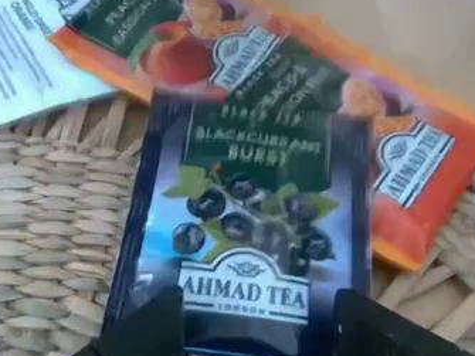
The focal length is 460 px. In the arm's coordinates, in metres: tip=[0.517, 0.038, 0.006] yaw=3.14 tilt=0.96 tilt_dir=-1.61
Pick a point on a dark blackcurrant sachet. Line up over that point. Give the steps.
Dark blackcurrant sachet: pixel (251, 233)
Spot straight below the gripper: (260, 326)
Error right in the picture ≈ -0.002 m
Error up in the picture ≈ 0.025 m
Picture right, in the arm's axes = (cos(yaw), sin(yaw)) = (cos(3.14), sin(3.14)) = (-1.000, 0.002)
Picture up, in the arm's axes = (-sin(yaw), cos(yaw)) = (-0.002, -1.000)
Move = error right * picture right + error up * picture up = -0.002 * (-1.000, 0.002) + 0.025 * (-0.002, -1.000) = (0.002, -0.025) m
Goal = tip + move = (0.517, 0.038) + (0.002, -0.025) = (0.519, 0.013) m
Length of the move = sqrt(0.002^2 + (-0.025)^2) = 0.025 m
Lined up before the move (within 0.02 m)? 0.025 >= 0.02, so no
